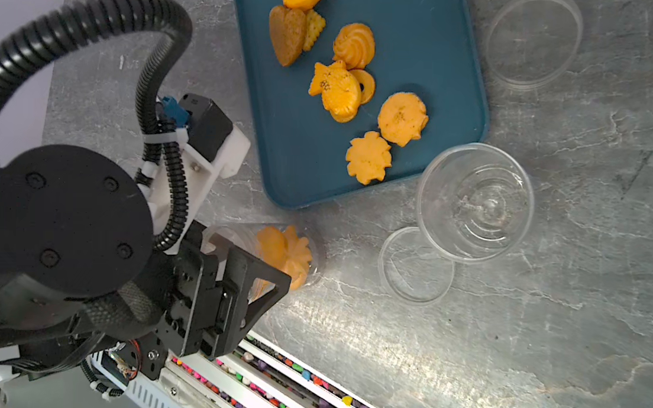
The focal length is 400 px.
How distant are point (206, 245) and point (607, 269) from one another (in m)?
0.285

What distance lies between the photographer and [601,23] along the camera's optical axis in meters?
0.311

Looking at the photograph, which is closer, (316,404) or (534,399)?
(534,399)

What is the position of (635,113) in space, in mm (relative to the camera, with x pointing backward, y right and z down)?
(-299, 215, -57)

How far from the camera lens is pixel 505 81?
1.076ft

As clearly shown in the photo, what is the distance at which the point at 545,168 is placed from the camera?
0.319m

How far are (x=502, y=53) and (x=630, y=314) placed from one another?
0.672 feet

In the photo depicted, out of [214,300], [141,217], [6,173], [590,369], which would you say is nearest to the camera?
[6,173]

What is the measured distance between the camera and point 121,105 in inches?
21.27

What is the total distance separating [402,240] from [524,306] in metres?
0.107

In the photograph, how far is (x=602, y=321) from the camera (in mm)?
298

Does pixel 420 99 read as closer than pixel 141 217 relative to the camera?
No

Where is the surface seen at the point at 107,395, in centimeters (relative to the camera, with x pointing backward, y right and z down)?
(-51.7, -30.5, 24.8)

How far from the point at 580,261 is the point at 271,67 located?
1.074 ft

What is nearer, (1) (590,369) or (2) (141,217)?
(2) (141,217)

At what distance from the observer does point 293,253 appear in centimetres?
35.7

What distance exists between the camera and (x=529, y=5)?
0.331m

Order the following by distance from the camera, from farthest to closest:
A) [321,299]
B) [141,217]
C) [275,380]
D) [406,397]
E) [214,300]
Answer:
[275,380] → [321,299] → [406,397] → [214,300] → [141,217]

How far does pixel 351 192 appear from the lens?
37.3 centimetres

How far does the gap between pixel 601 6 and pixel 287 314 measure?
353 mm

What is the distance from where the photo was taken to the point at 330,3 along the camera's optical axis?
0.404 metres

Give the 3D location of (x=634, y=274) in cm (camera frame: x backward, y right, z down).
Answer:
(-29.3, 21.6, 4.8)

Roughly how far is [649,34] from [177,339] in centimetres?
36.8
